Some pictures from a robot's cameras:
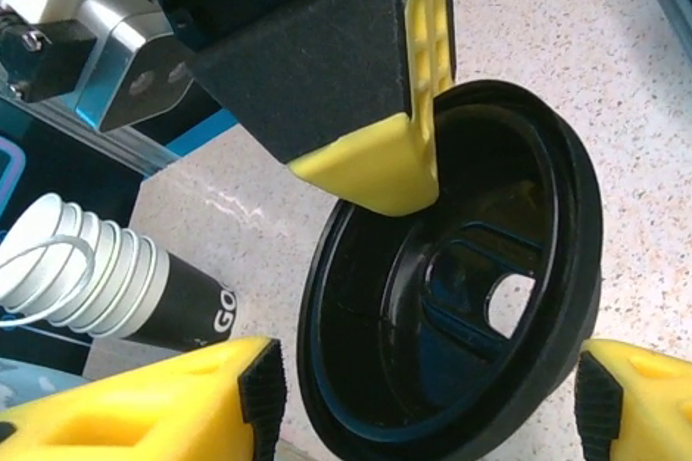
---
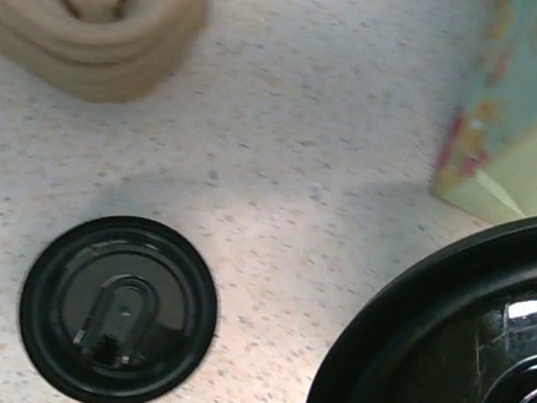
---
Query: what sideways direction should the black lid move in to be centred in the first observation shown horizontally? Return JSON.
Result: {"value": "left"}
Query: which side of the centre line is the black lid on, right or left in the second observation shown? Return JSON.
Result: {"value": "left"}
